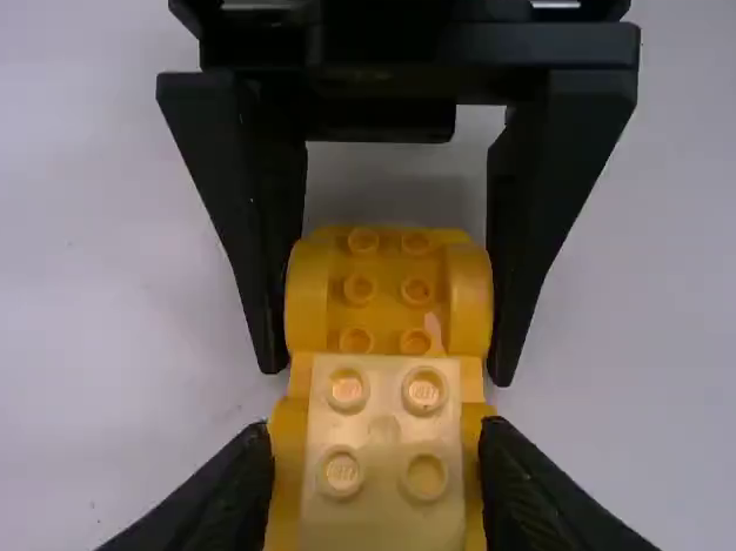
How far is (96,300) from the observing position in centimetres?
15.4

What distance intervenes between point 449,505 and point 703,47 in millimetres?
245

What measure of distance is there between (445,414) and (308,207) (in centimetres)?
10.0

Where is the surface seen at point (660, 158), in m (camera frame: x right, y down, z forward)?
(0.118, -0.048, 0.182)

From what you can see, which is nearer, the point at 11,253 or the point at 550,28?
the point at 550,28

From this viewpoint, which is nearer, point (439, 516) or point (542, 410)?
point (439, 516)

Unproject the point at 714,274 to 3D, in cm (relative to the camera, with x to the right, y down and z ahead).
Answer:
(12.0, 0.0, 15.6)

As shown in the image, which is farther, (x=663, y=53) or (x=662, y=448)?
(x=663, y=53)

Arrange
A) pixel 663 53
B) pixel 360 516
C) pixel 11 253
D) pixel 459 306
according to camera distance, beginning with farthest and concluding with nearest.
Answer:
pixel 663 53 > pixel 11 253 > pixel 459 306 > pixel 360 516

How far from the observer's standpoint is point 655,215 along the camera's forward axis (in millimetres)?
168

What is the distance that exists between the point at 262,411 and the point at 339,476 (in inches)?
1.92

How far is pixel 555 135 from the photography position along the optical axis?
9.6cm

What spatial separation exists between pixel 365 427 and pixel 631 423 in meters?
0.09

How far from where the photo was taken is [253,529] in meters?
0.08

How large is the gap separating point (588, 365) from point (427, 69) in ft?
0.33

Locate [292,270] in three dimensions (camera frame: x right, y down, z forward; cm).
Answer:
(-2.1, -0.1, 12.7)

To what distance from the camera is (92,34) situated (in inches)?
8.79

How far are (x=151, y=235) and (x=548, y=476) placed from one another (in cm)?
15.1

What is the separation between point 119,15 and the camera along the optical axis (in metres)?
0.23

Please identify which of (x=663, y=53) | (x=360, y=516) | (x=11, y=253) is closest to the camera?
(x=360, y=516)

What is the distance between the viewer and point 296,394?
112mm

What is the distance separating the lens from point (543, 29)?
0.302 ft

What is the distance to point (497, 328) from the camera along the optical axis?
12.1 centimetres
